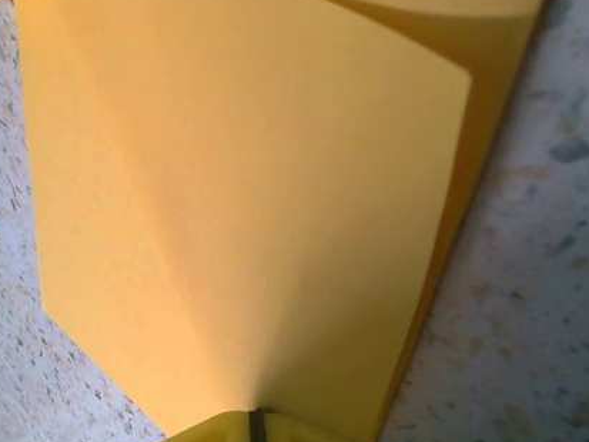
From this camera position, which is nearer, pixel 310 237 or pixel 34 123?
pixel 310 237

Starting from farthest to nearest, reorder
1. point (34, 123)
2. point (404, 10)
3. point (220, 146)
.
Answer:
1. point (34, 123)
2. point (220, 146)
3. point (404, 10)

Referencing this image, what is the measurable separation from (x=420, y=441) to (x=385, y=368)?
0.035ft

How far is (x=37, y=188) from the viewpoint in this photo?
0.404ft

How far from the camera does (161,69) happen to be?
0.08 metres

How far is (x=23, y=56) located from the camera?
10.9cm

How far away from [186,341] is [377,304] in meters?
0.05

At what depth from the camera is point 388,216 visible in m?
0.06

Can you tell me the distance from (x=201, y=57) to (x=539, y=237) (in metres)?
0.05

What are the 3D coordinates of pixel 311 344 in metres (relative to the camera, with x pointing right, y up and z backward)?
(0.002, -0.017, -0.079)

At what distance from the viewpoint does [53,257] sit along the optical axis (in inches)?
5.07

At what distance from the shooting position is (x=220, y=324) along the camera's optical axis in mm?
92

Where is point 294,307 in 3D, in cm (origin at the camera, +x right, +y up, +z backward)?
(0.0, -1.2, -7.8)

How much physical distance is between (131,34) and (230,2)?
0.02 metres

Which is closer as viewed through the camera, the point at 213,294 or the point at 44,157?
the point at 213,294

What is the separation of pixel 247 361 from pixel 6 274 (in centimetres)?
10.0

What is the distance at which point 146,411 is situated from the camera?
0.398ft

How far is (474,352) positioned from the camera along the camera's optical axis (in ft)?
0.21

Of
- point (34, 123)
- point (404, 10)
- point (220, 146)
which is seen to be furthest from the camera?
point (34, 123)

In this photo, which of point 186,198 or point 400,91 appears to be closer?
point 400,91

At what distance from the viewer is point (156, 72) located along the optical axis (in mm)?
83

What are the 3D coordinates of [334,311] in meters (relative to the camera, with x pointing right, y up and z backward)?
(0.005, -0.012, -0.074)
